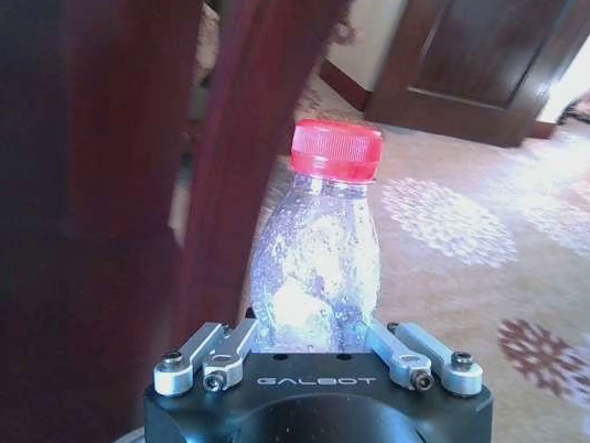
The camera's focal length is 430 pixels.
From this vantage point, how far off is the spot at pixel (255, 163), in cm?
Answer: It's about 36.4 centimetres away.
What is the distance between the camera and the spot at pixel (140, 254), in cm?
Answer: Roughly 75.9 centimetres.
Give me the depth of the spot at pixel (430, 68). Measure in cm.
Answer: Estimated at 176.3 centimetres.
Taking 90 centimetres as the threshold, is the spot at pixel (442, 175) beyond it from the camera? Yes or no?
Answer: yes
